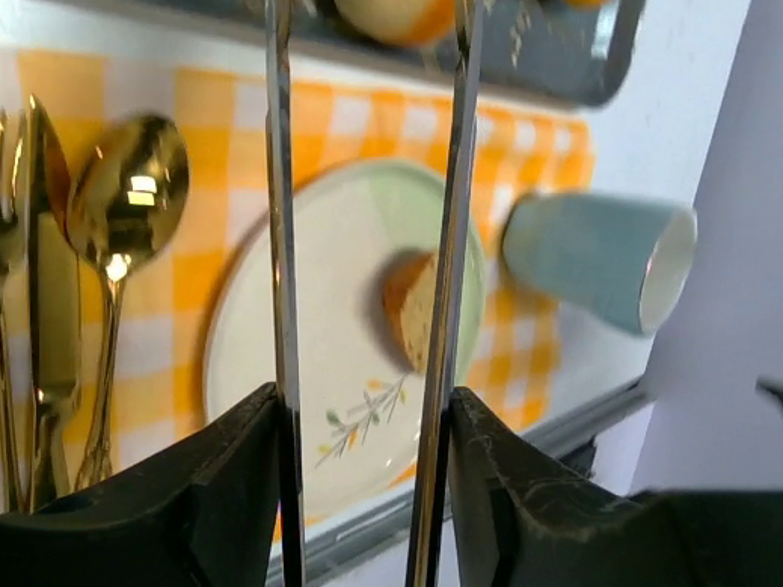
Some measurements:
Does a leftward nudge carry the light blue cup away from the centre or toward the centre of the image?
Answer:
Toward the centre.
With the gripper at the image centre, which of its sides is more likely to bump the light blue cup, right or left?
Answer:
Right.
